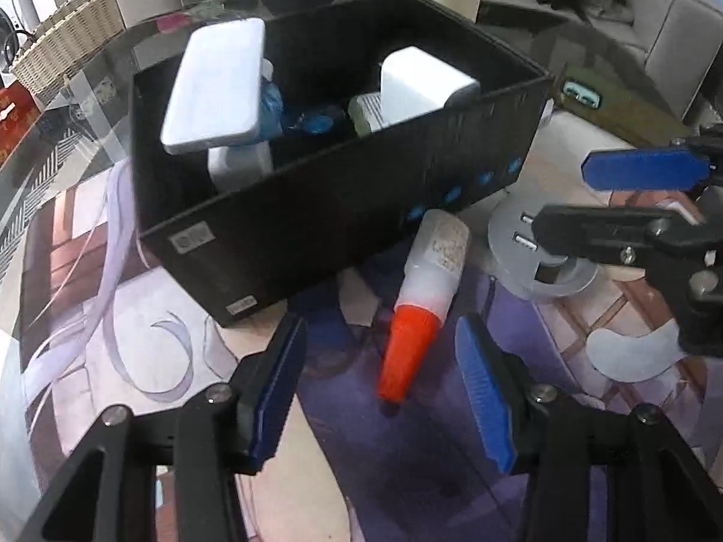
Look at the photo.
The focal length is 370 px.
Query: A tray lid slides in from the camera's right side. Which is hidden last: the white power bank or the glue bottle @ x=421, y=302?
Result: the white power bank
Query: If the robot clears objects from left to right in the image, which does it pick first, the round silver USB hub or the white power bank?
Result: the white power bank
